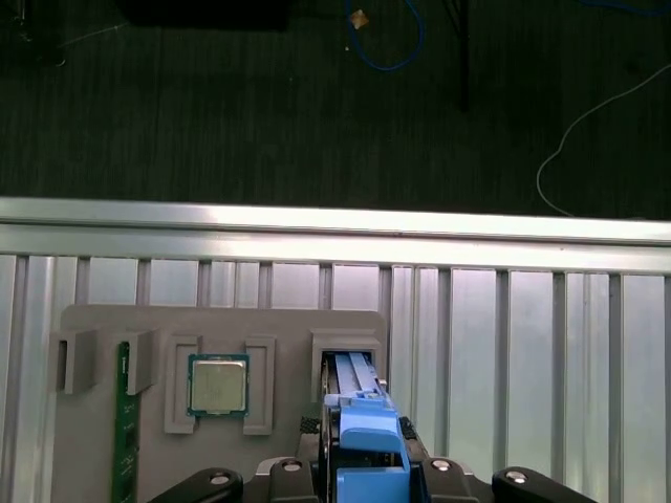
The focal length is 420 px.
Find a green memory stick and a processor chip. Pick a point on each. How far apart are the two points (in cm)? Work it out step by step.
Green memory stick: at (127, 421), depth ≈ 24.2 cm
Processor chip: at (217, 376), depth ≈ 24.7 cm
Offset in the image plane ≈ 5.8 cm
Depth offset = 24.7 - 24.2 = 0.5 cm
Total distance = √(offset in the image plane² + depth offset²) = √(5.8² + 0.5²) = 5.8 cm
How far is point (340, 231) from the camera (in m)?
0.277
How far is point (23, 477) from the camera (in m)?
0.259
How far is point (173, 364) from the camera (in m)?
0.250
